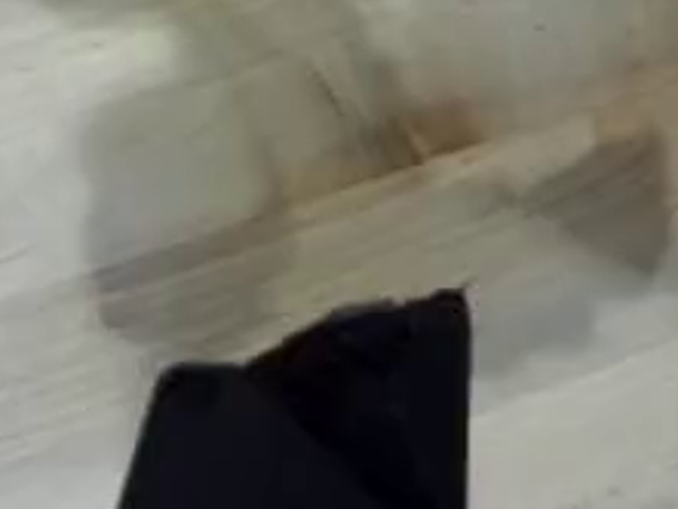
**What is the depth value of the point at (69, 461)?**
36.8 cm

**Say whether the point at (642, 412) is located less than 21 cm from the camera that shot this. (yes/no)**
no

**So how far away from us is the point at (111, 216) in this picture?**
35.8 cm

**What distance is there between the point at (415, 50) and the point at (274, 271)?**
8.6 cm

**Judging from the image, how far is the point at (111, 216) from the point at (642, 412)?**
20.0 cm

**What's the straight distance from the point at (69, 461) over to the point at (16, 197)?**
8.5 cm

